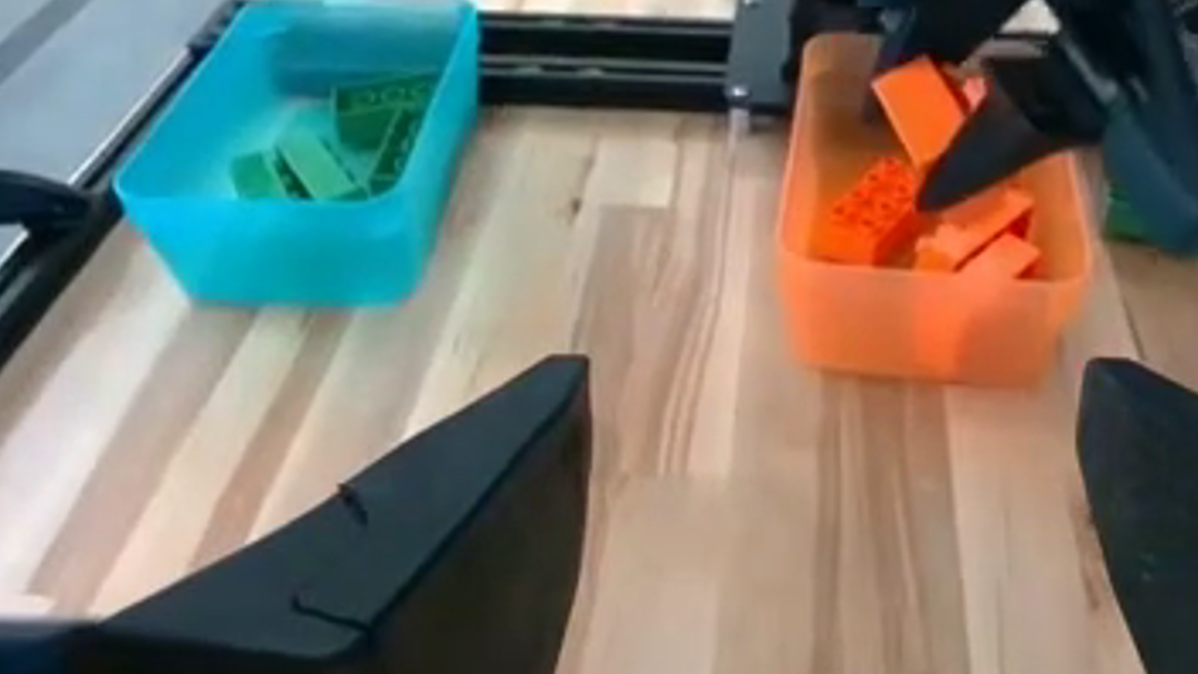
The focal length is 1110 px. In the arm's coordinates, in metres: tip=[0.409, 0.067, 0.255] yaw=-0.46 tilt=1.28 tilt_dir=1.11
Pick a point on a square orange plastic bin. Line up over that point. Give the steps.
Square orange plastic bin: at (927, 308)
Where the gripper would land: below the image
Gap right in the image ≈ 0.055 m
Gap up in the image ≈ 0.258 m
Image right, in the arm's axes = (cos(yaw), sin(yaw)) = (cos(-0.46), sin(-0.46)) = (0.896, -0.444)
Image up, in the arm's axes = (-sin(yaw), cos(yaw)) = (0.444, 0.896)
Move = gap right · image right + gap up · image up = 0.055 · (0.896, -0.444) + 0.258 · (0.444, 0.896) = (0.164, 0.207) m
Goal = tip + move = (0.409, 0.067) + (0.164, 0.207) = (0.573, 0.274) m
Distance to move = √(0.164² + 0.207²) = 0.264 m
Lined up already (within 0.02 m)? 0.264 ≥ 0.02, so no
